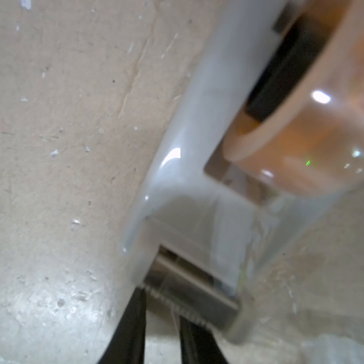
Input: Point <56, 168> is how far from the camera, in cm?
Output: 9.0
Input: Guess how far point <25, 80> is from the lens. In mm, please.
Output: 87
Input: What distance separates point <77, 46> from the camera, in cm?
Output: 8.8
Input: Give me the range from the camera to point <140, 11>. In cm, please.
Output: 9.0
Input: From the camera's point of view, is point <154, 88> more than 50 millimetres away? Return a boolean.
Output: true
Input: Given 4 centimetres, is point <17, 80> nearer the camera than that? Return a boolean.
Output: false
